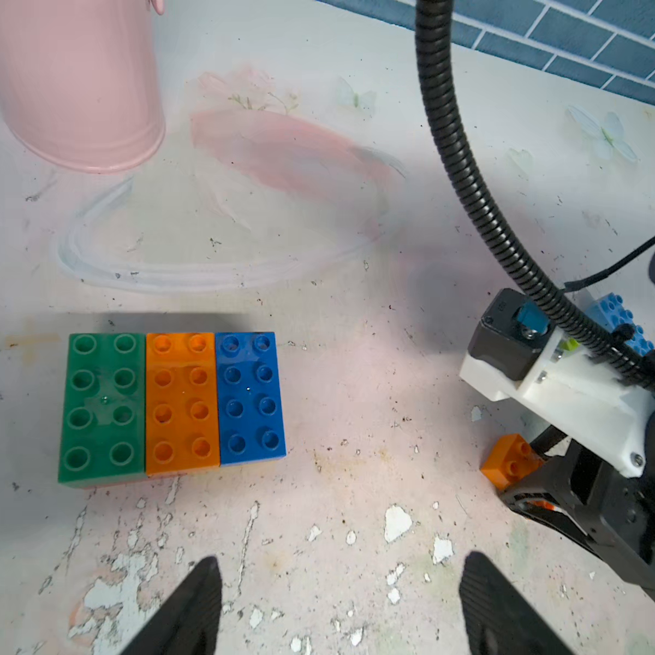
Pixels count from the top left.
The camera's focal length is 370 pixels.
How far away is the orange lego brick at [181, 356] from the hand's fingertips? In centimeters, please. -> My estimate: 12.9 centimeters.
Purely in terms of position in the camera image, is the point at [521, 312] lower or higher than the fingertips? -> In the camera image, the point at [521, 312] appears higher than the fingertips.
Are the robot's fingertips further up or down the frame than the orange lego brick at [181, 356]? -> In the frame, the robot's fingertips appear further down.
